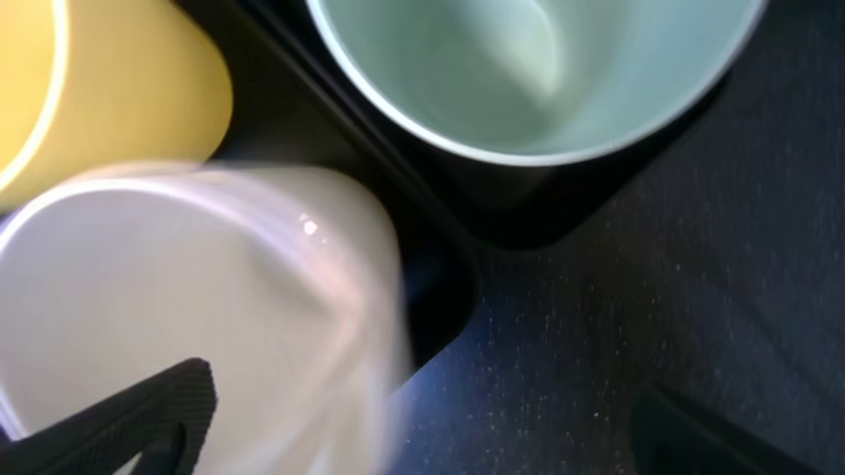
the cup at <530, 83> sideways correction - Right: 3.5cm.
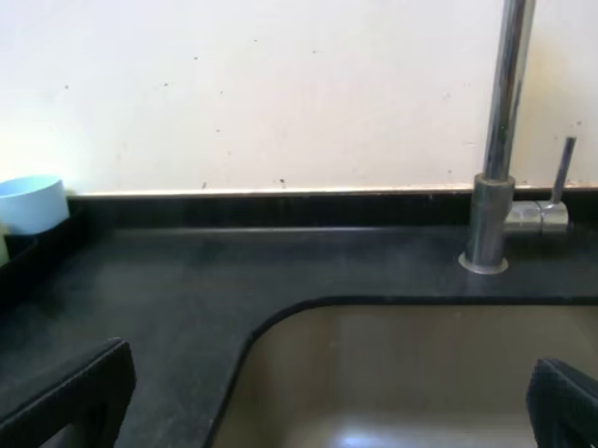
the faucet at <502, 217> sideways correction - Right: 15.7cm.
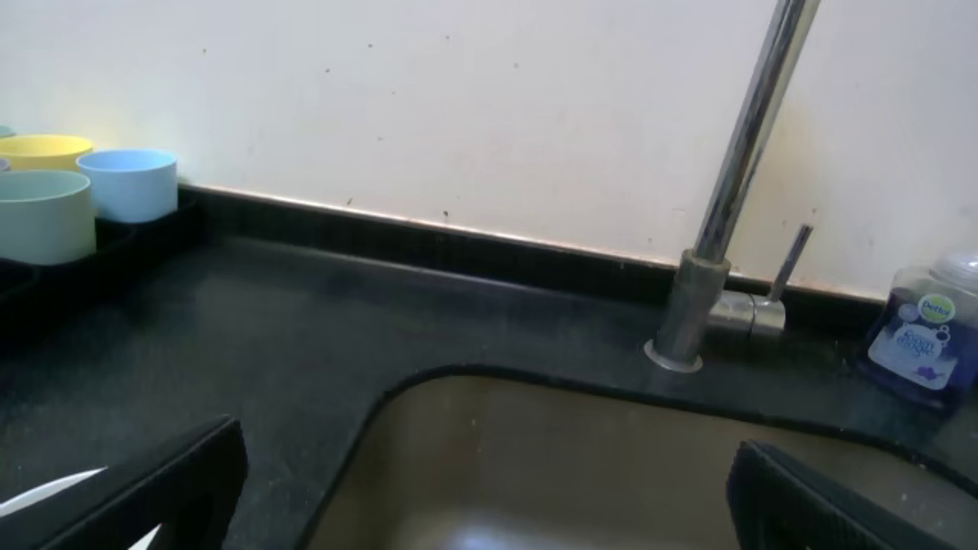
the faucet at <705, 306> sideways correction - Right: 16.4cm.
